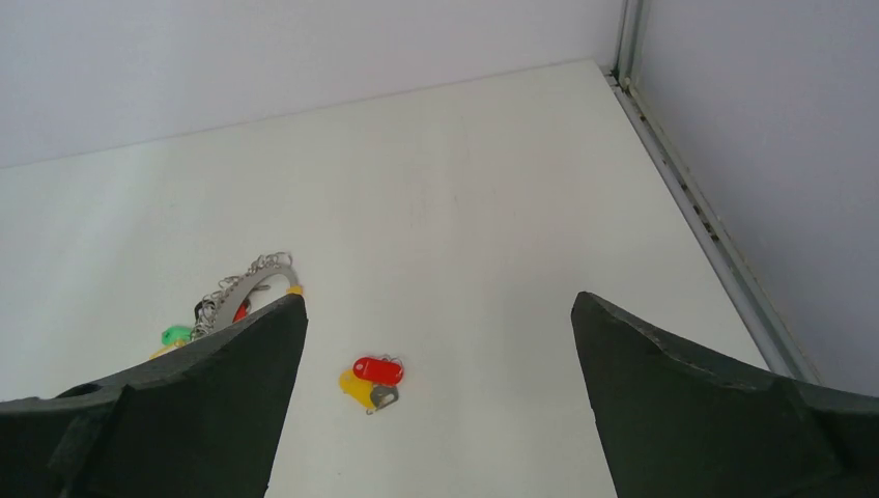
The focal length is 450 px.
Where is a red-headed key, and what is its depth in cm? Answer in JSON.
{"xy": [376, 370], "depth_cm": 41.8}
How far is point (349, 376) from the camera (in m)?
0.42
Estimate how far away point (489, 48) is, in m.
0.68
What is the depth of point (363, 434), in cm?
39.2
